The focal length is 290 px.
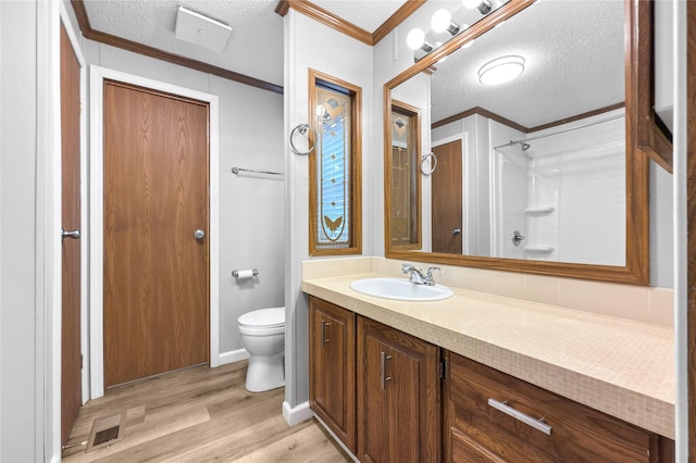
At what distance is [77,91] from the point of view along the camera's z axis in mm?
1752

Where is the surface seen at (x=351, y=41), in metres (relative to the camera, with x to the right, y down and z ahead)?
(0.02, -1.22, 1.89)

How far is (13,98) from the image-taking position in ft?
3.39

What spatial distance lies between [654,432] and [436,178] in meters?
1.29

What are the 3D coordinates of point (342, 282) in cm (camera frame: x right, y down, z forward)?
(-3, 28, 163)

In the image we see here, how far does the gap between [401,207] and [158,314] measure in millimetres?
1888

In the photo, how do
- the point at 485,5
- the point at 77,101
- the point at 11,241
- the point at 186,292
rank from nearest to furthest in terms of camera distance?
1. the point at 11,241
2. the point at 485,5
3. the point at 77,101
4. the point at 186,292

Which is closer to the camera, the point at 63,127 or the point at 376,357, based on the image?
the point at 376,357

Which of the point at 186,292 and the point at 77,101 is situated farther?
the point at 186,292

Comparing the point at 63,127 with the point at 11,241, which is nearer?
the point at 11,241

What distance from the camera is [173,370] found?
7.22 feet

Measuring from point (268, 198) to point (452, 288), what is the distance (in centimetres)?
173

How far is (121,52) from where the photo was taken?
201 cm

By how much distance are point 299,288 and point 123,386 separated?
151 cm

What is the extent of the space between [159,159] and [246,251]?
92 centimetres

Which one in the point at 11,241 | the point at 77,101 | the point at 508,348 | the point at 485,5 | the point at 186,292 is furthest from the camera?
the point at 186,292

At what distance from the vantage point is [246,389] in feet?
6.52

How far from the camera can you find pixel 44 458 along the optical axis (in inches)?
46.1

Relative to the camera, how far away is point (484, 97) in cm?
139

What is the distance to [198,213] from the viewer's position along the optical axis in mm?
2270

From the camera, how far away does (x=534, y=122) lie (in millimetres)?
1213

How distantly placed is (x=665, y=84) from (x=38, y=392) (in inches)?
76.7

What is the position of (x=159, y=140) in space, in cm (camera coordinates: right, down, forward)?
(-136, -66, 213)
